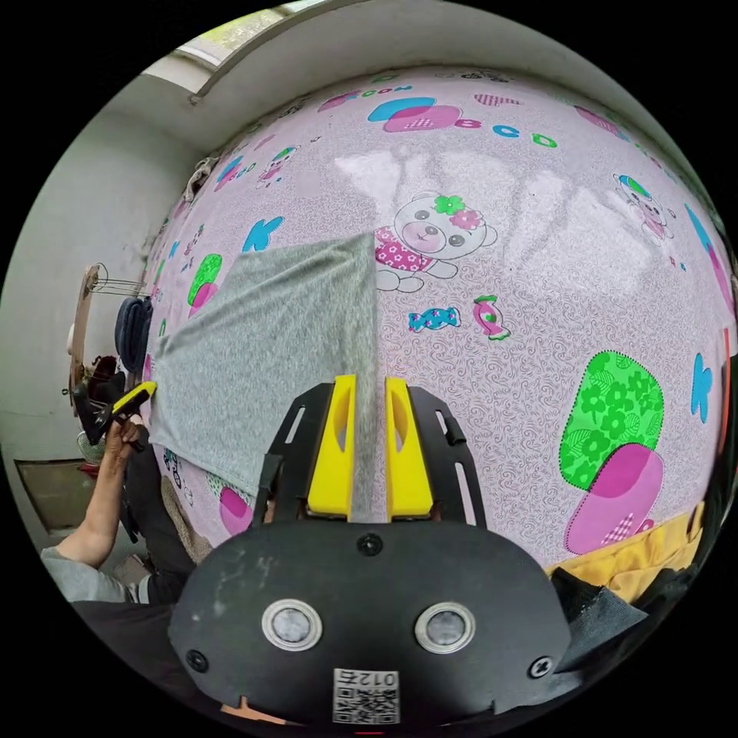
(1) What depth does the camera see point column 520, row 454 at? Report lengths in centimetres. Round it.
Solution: 21 centimetres.
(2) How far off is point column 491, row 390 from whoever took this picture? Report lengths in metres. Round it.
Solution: 0.23 metres.
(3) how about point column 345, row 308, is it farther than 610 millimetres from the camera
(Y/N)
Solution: N.
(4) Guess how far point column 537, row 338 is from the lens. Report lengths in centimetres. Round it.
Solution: 21 centimetres.
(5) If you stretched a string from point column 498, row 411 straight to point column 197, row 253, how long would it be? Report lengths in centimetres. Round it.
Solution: 103 centimetres.
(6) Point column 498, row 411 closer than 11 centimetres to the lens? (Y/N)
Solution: N.
